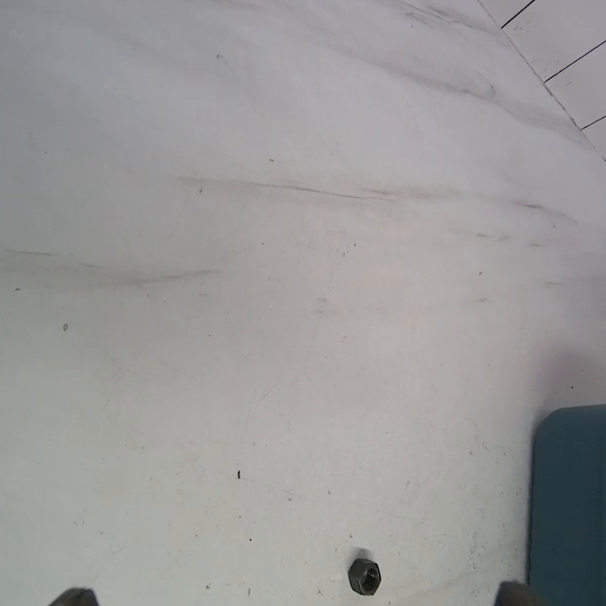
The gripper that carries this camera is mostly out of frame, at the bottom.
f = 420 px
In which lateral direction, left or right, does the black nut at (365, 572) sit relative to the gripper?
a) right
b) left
a
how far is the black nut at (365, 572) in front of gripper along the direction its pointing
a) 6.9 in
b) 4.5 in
b
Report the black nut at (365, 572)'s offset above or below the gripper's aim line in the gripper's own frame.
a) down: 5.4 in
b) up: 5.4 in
a
